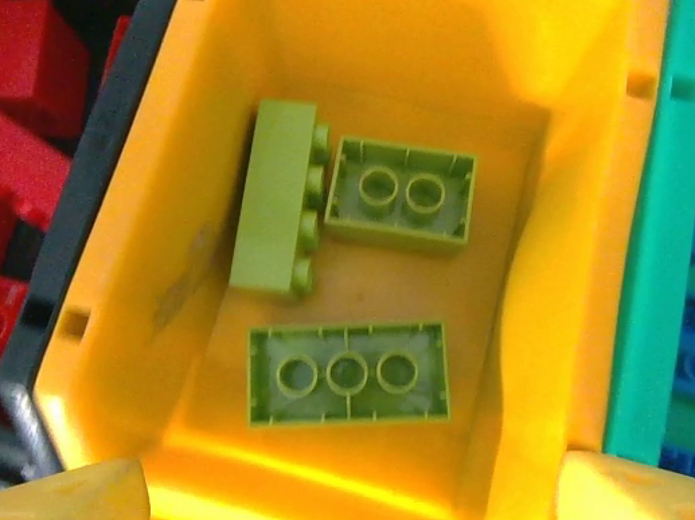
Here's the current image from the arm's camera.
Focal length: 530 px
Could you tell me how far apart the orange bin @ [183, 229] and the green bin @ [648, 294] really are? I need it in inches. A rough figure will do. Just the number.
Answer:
5
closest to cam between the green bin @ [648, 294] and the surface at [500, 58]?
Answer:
green bin @ [648, 294]
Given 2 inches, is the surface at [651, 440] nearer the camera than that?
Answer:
No
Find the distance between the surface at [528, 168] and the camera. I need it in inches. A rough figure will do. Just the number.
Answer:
8
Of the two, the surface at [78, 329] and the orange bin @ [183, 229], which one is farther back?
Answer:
orange bin @ [183, 229]
